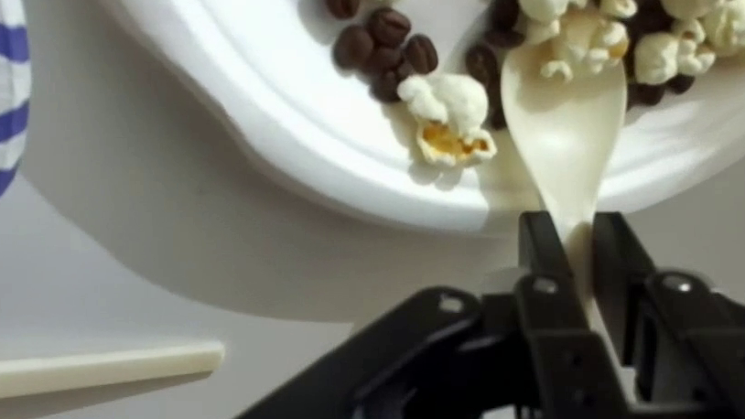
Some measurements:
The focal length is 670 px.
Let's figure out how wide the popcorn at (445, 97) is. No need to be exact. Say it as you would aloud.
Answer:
Two centimetres.
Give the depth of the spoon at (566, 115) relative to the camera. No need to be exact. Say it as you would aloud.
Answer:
Eighteen centimetres.
